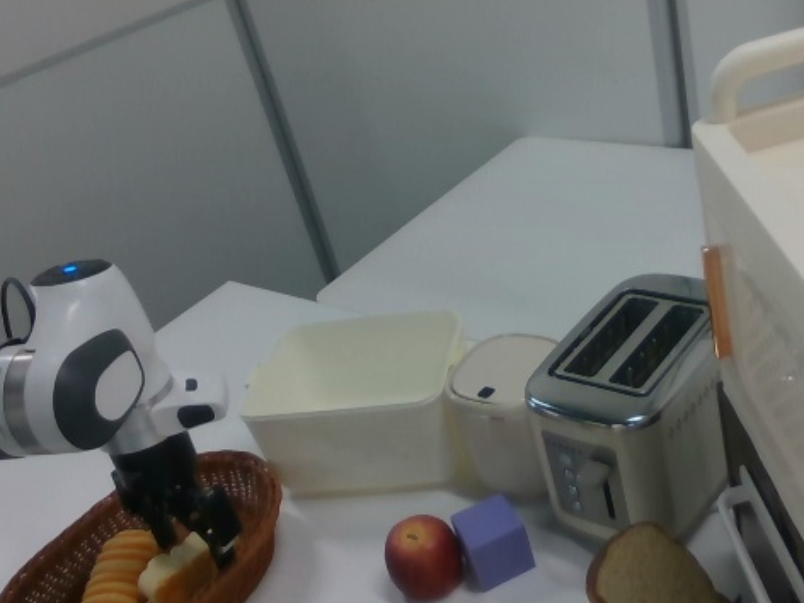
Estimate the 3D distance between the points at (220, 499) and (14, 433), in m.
0.226
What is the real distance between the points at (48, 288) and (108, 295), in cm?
4.9
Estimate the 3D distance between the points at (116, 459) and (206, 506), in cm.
9.7
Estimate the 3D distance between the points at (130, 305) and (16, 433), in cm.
15.0
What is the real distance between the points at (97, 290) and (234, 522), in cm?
27.6
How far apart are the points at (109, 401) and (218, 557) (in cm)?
25.6
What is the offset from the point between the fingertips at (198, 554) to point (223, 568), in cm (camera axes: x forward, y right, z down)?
-3.4, 3.6, 0.7
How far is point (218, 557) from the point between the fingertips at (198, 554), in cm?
5.4
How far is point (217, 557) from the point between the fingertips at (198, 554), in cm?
5.5
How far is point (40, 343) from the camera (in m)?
0.863
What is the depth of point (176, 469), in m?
1.008
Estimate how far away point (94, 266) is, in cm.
91.6
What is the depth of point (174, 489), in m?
1.021
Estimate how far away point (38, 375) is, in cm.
84.1
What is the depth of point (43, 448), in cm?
86.3
